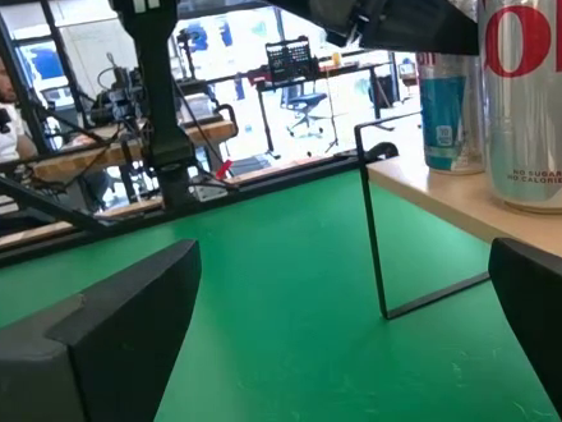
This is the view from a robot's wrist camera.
How far in front of the tool tip does the silver cola can at (557,31) sit along the approach axis, ignoring sideways offset in centimetres? A rough figure will do. Write numbers in words.
eight centimetres
How should I move — left/right, up/down — so the gripper aims at the silver cola can at (557,31) in centimetres? A rough figure will do. Write numbers in words.
right by nine centimetres, up by six centimetres
